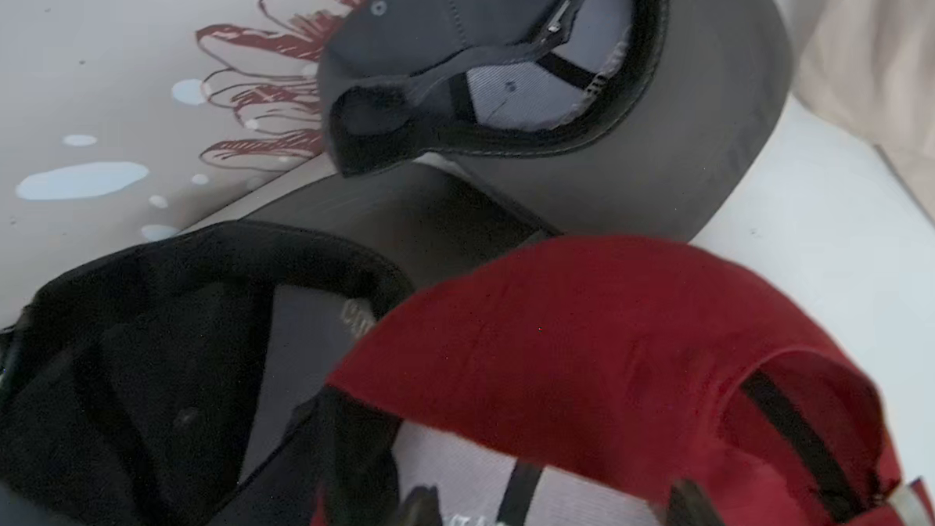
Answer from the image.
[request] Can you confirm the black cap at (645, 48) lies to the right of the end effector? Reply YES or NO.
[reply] YES
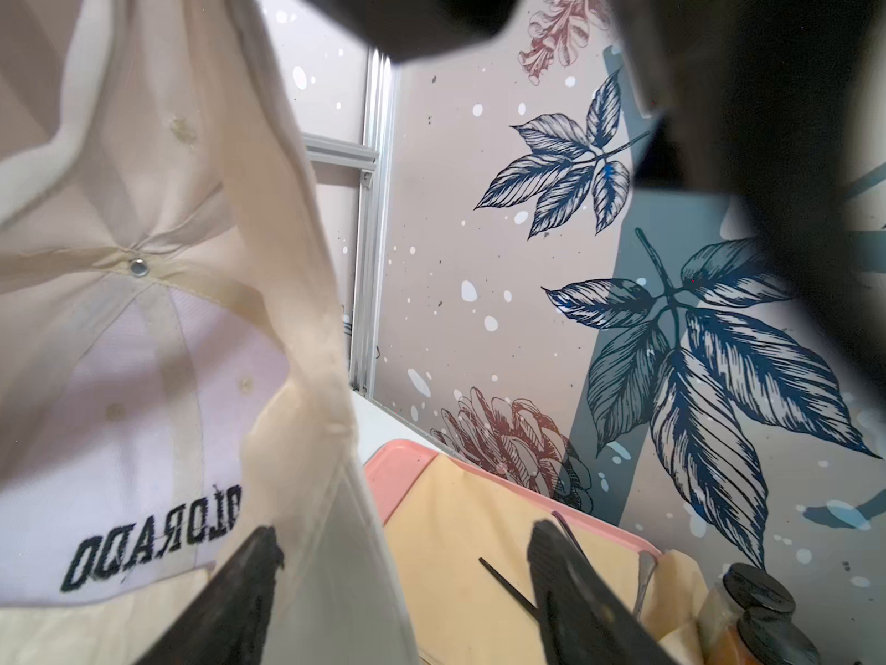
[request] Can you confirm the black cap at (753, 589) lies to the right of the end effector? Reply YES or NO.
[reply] YES
